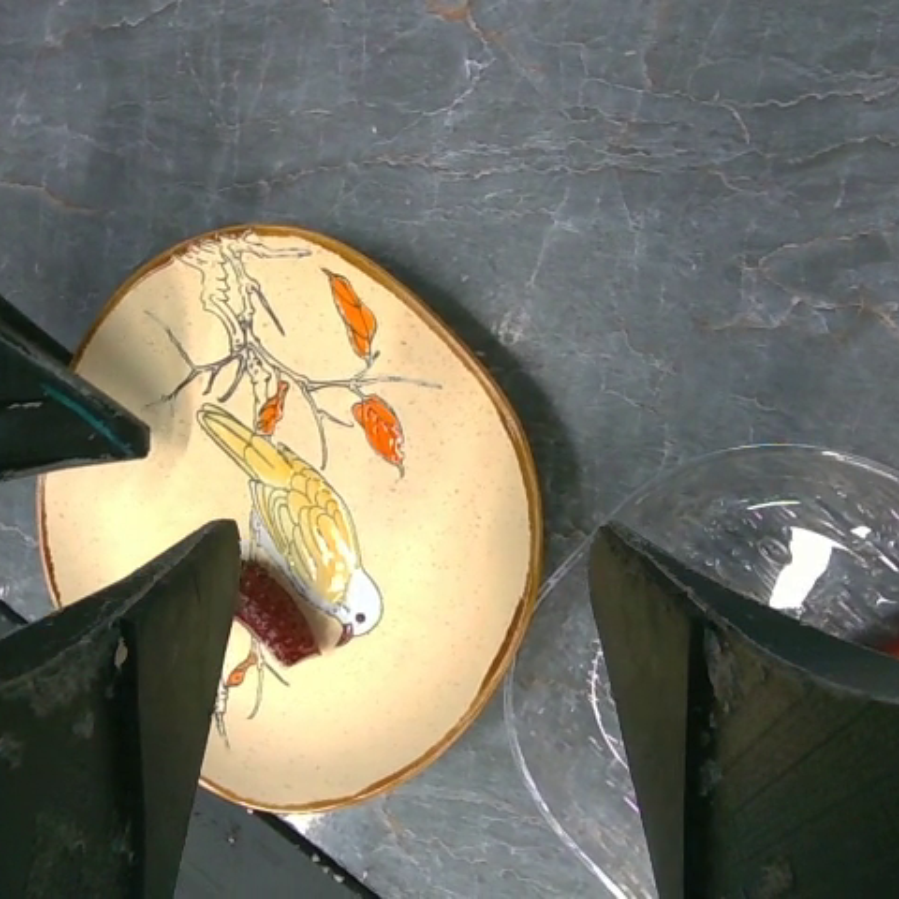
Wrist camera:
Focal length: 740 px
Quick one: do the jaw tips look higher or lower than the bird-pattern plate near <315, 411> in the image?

Lower.

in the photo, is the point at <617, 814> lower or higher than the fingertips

Lower.

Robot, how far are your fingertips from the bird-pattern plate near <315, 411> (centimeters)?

11.9 cm.

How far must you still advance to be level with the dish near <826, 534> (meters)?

0.031 m.

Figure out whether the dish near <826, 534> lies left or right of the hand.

Right.

